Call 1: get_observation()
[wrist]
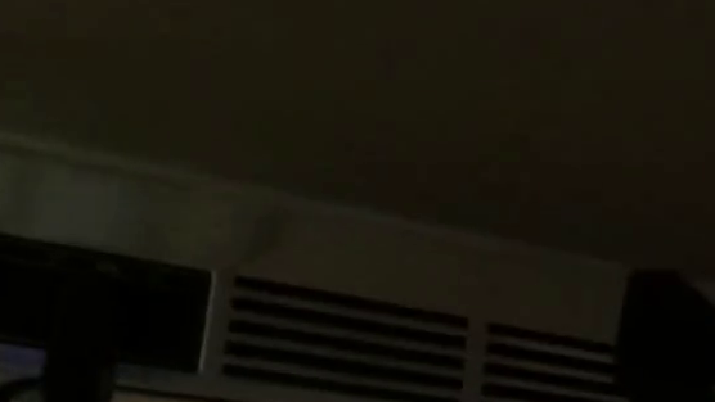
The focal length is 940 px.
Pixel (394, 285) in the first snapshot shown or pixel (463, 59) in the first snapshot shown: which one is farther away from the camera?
Pixel (394, 285) in the first snapshot shown.
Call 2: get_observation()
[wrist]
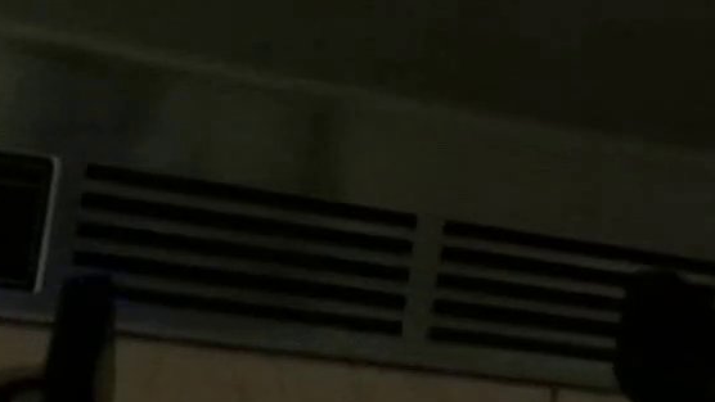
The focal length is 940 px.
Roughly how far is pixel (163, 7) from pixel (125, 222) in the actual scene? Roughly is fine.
~5 cm.
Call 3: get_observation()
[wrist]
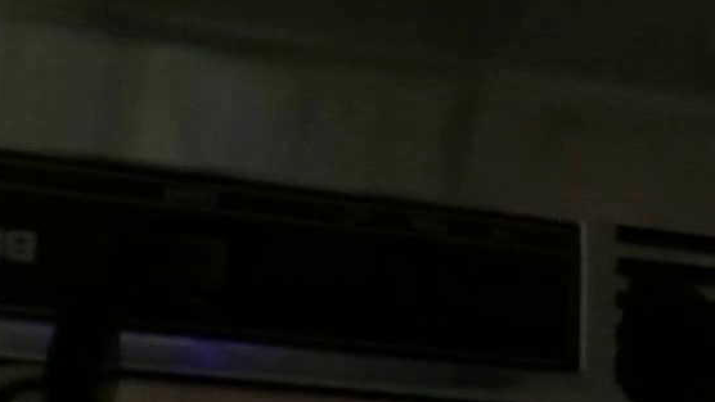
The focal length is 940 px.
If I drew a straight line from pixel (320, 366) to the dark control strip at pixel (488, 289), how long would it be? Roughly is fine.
~4 cm.
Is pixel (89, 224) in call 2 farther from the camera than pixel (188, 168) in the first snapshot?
Nope.
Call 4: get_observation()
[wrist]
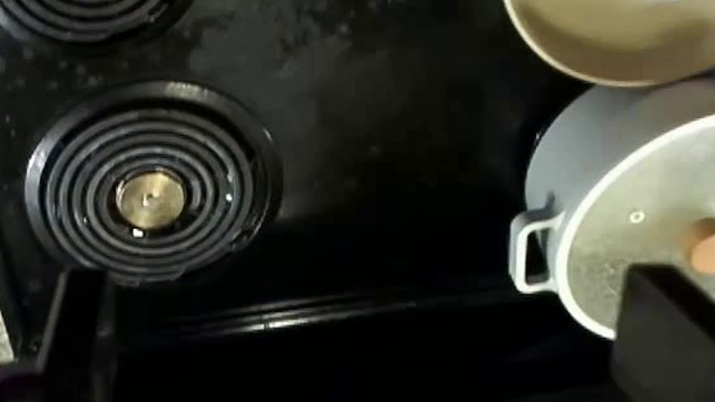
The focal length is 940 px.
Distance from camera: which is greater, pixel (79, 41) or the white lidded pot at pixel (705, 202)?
The white lidded pot at pixel (705, 202).
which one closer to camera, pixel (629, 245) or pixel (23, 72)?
Pixel (23, 72).
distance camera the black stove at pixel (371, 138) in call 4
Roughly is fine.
~88 cm.
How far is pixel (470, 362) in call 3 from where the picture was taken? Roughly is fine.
~18 cm.
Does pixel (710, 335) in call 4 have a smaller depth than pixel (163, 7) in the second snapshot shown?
Yep.
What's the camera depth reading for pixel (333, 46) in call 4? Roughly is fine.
~82 cm.
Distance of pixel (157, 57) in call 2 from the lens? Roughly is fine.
~21 cm.
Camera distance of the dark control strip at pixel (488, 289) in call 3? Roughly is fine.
~19 cm.
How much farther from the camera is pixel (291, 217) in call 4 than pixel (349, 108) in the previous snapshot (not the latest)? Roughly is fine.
73 cm.
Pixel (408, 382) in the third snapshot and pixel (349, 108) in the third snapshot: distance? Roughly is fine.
~5 cm.
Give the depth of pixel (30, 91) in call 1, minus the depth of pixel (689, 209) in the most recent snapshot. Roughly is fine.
-69 cm.
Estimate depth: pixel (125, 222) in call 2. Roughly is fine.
~21 cm.
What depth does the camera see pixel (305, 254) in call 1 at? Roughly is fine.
~29 cm.
